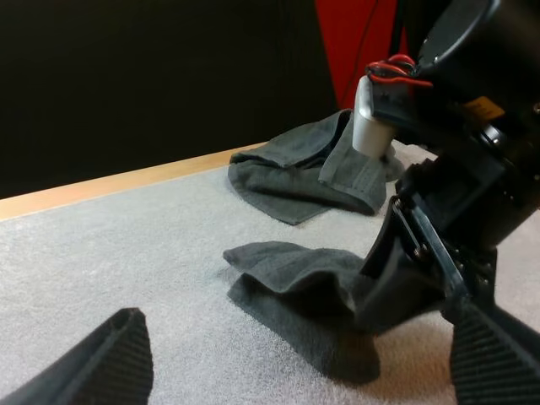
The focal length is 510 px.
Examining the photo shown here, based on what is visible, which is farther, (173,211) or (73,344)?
(173,211)

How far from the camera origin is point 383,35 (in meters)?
1.127

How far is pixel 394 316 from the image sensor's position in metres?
0.345

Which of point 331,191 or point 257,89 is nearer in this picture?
point 331,191

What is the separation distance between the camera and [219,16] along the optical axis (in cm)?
87.8

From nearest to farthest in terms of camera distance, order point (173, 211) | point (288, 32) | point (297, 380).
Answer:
1. point (297, 380)
2. point (173, 211)
3. point (288, 32)

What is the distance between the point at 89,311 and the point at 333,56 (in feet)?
2.479

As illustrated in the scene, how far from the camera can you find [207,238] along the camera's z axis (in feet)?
2.104

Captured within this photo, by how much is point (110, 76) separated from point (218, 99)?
19.3cm

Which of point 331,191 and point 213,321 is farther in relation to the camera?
point 331,191

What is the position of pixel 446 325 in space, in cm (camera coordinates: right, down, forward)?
(16.9, 11.6, 52.6)

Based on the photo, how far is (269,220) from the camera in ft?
2.237

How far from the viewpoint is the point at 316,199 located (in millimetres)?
707

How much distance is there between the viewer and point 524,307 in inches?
21.87

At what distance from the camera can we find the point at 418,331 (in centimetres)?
51.8

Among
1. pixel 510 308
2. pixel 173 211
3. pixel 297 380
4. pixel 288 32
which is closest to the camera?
pixel 297 380

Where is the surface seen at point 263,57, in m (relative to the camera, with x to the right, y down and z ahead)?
(-0.032, -0.287, 0.959)

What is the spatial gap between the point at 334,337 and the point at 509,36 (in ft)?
1.120

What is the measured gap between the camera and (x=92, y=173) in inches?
33.94

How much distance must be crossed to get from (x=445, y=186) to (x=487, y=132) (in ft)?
0.134

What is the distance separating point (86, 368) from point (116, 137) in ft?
2.770

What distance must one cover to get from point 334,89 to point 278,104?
0.512 feet

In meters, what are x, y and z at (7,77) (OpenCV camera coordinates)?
(-0.411, -0.202, 0.777)
